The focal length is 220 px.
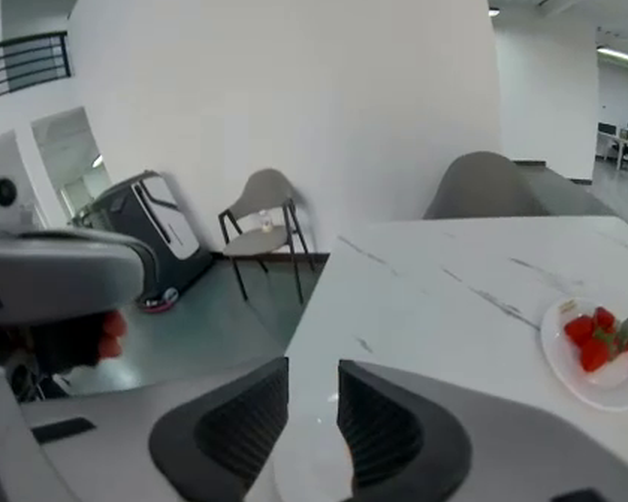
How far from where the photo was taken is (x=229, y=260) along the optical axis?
2198mm

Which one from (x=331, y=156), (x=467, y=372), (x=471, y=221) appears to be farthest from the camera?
(x=331, y=156)

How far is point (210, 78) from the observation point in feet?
4.15

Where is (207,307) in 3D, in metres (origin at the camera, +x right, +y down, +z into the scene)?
(-0.844, 0.441, 1.662)

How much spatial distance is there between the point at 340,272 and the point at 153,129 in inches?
89.94

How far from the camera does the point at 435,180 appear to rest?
1.15m

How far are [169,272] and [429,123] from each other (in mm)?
2193

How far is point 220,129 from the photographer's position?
1.47m

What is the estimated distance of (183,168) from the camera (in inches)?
69.71

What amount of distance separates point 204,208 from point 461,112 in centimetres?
203.2

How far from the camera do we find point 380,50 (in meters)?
0.88

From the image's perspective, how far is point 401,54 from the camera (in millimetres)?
859

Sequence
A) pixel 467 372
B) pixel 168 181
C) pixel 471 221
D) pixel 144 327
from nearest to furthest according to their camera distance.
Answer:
1. pixel 467 372
2. pixel 471 221
3. pixel 144 327
4. pixel 168 181

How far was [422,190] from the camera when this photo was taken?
3.988 ft

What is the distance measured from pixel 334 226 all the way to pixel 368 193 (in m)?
0.35

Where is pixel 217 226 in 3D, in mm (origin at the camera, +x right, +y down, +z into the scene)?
(-889, -229, 1989)

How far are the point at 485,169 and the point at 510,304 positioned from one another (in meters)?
0.65

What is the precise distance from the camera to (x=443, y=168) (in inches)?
43.11

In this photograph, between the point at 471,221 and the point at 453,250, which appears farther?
the point at 471,221

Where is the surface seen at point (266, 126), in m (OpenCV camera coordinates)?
(-0.306, -0.810, 1.346)

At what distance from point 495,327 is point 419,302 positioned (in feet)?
0.34

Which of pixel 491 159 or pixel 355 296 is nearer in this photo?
pixel 355 296

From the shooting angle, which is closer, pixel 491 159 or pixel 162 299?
pixel 491 159
